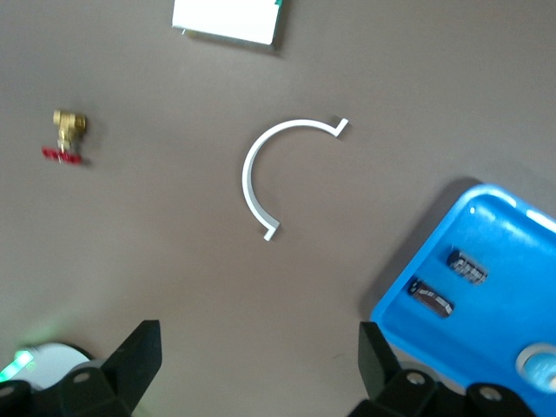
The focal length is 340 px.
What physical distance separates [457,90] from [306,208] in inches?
9.93

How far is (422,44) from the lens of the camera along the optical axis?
1.401ft

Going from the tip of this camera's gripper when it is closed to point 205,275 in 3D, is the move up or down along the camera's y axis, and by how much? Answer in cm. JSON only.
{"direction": "down", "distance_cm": 4.0}

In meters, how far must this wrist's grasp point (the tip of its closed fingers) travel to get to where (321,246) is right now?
0.35

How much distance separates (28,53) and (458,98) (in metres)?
0.61

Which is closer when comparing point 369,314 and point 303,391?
point 369,314

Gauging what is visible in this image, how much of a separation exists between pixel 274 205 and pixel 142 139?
222mm

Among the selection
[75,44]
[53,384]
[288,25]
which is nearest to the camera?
[288,25]

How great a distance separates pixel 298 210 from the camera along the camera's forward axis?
0.50m

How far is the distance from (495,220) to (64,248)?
2.205 feet

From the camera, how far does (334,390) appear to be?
562 millimetres

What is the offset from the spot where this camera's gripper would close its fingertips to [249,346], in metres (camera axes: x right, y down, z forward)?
(-0.042, 0.162, 0.398)

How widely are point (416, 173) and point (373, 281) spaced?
171mm

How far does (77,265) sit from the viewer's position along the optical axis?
1.861ft

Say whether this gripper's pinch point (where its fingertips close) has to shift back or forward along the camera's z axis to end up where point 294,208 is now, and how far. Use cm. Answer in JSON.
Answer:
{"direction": "forward", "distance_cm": 33.2}

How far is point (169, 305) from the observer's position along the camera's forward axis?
1.846ft

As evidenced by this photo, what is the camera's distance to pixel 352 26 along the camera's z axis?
432mm

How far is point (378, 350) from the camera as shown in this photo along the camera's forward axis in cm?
12.3

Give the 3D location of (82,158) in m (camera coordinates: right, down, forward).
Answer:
(-0.308, -0.084, 0.520)

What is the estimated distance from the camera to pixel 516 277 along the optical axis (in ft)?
1.57

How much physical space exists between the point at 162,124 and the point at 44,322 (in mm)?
430

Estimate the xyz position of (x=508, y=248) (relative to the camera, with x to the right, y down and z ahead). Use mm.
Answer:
(322, 51, 471)

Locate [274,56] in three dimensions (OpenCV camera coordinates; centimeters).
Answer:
(-0.8, -20.9, 45.2)

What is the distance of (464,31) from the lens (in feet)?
1.37

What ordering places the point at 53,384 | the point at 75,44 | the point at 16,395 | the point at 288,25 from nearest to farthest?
1. the point at 16,395
2. the point at 288,25
3. the point at 75,44
4. the point at 53,384

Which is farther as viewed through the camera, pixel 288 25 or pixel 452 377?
pixel 452 377
